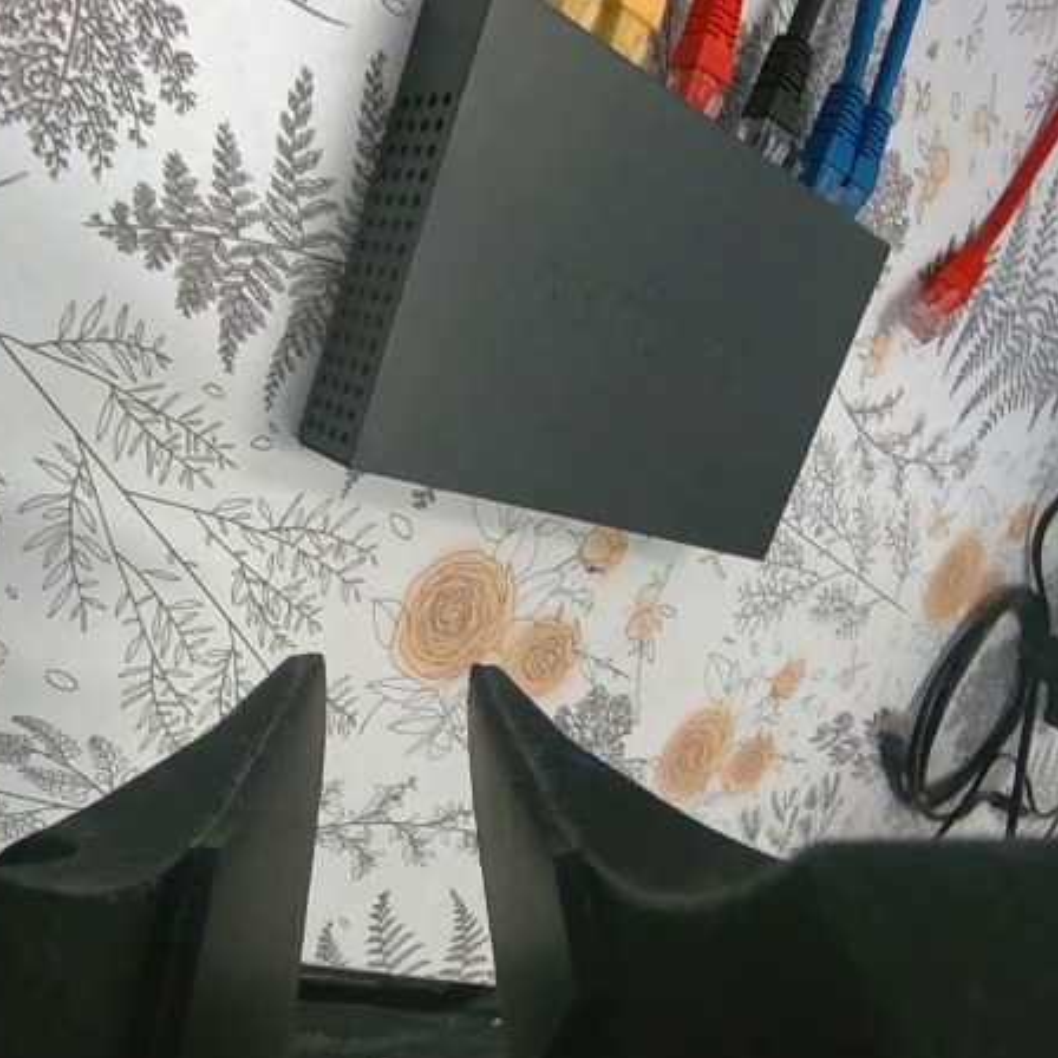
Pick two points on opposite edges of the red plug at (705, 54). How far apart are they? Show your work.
True size ≈ 1.4 cm
Opposite edges: (675, 49), (734, 59)
Size in pixels = √((734 − 675)² + (59 − 49)²) = 60 px
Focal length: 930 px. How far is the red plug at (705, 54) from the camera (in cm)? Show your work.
Depth = focal length × true size ÷ size in pixels = 930 × 1.4 ÷ 60 = 21.7 cm
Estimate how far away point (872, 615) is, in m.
0.392
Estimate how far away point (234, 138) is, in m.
0.181
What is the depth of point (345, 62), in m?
0.188
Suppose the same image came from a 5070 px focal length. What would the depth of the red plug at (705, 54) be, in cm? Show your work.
Depth = focal length × true size ÷ size in pixels = 5070 × 1.4 ÷ 60 = 118.3 cm
